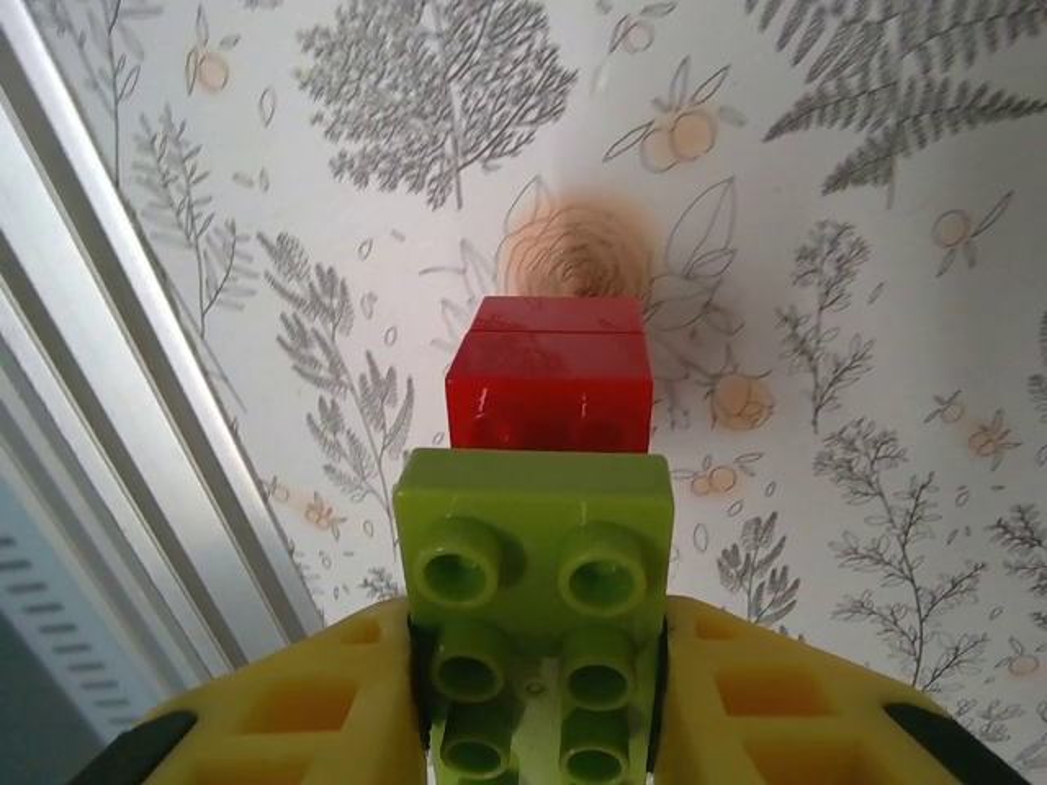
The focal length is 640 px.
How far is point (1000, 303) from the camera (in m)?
0.159
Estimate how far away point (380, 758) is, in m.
0.063
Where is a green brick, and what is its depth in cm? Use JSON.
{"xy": [535, 551], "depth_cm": 7.7}
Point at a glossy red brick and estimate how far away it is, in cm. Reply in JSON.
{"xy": [525, 391], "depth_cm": 9.6}
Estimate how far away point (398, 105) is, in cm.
15.1
